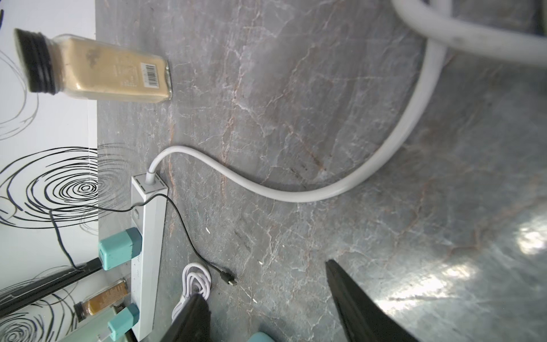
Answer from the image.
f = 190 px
Input: Along the gripper's axis, how far is the teal charger @ [120, 247] ahead of the jaws (centimeters)? Roughly is fine. Return JSON.
Output: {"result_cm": 15}
Input: The teal charger @ [120, 247], left or right of the fingertips, and how much (centimeters)? Roughly is fine. Return JSON. Positive means right.
Output: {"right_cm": -23}
